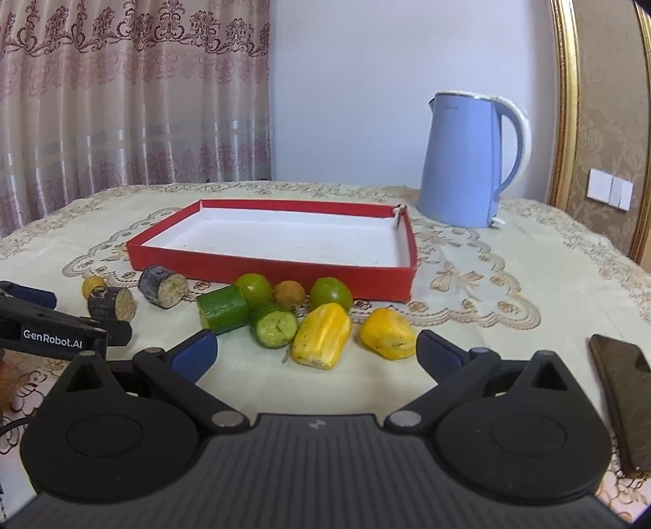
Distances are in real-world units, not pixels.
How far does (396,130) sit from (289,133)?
52.4cm

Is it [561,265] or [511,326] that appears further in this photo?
[561,265]

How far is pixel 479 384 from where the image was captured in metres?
0.069

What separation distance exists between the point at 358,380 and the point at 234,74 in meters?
1.402

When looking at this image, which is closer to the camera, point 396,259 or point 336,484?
point 336,484

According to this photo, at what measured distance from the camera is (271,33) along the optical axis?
46.95 inches

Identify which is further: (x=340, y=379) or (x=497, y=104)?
(x=497, y=104)

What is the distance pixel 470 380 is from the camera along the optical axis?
6.9cm

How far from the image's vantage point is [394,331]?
20.5 centimetres

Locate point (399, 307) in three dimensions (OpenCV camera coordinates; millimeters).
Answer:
(77, 45, 270)

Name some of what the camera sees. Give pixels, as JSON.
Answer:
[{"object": "dark phone", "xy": [627, 399]}]

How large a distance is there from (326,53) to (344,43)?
0.307 ft

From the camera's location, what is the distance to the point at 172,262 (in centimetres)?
29.9

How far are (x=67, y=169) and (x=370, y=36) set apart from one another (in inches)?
49.94

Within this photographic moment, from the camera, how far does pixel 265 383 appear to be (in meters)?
0.187

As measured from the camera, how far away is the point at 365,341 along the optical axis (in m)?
0.216

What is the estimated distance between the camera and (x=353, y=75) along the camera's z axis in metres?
1.131

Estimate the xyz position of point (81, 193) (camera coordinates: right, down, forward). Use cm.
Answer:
(-83.2, -22.6, 82.4)
